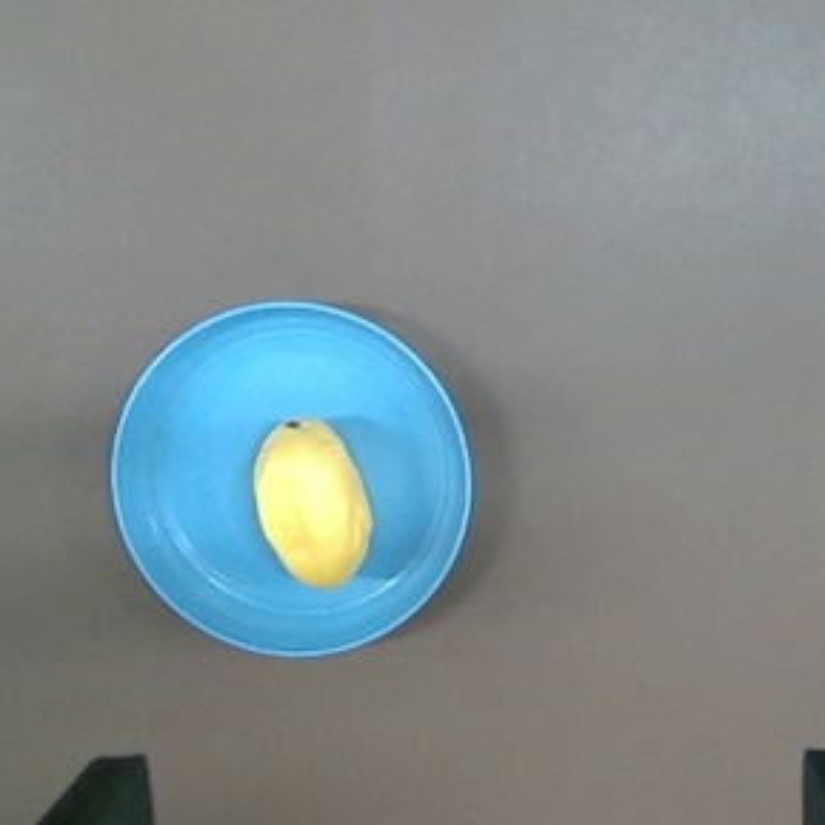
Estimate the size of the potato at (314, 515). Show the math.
Actual size ≈ 8.9 cm
Edge pixels: (291, 421), (333, 587)
Apparent size = sqrt((333 - 291)^2 + (587 - 421)^2) = 171 px
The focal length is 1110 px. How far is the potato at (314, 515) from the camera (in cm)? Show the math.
Distance from the camera = focal length * actual size / apparent size = 1110 * 8.9 / 171 = 57.8 cm
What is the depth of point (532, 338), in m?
0.61
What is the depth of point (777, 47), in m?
0.59
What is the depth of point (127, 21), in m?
0.59
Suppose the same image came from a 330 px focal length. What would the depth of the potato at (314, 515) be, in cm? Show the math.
Distance from the camera = focal length * actual size / apparent size = 330 * 8.9 / 171 = 17.2 cm
